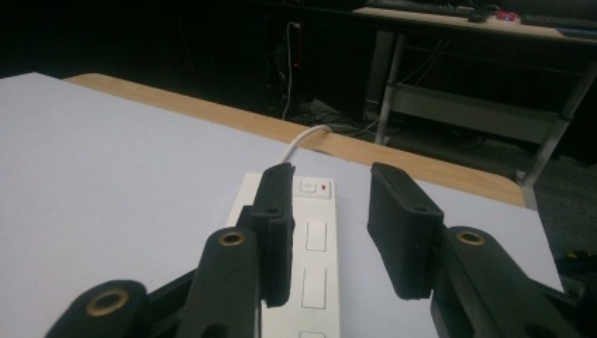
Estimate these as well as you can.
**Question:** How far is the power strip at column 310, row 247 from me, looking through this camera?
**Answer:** Maybe 21.7 cm.

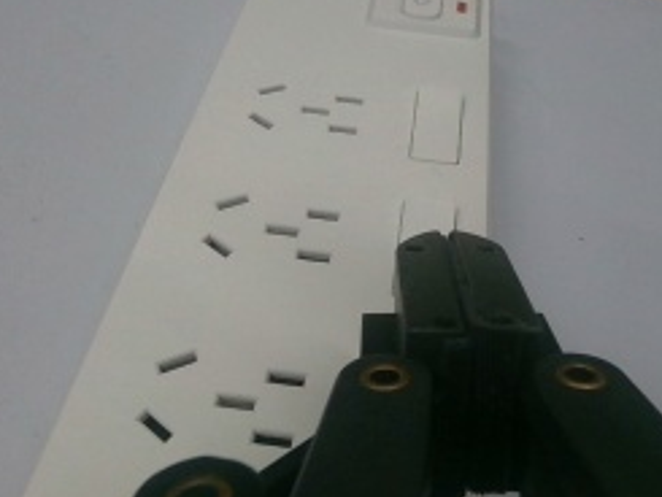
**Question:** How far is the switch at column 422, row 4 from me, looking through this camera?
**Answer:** Maybe 19.7 cm.

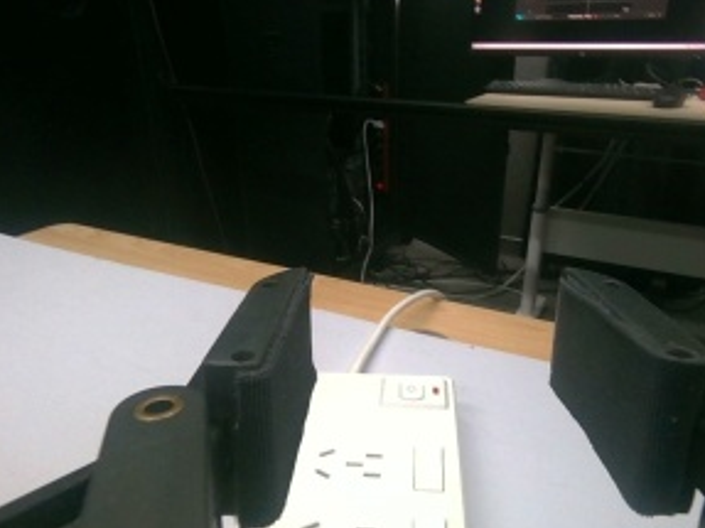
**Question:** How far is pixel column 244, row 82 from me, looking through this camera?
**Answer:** Maybe 154.0 cm.

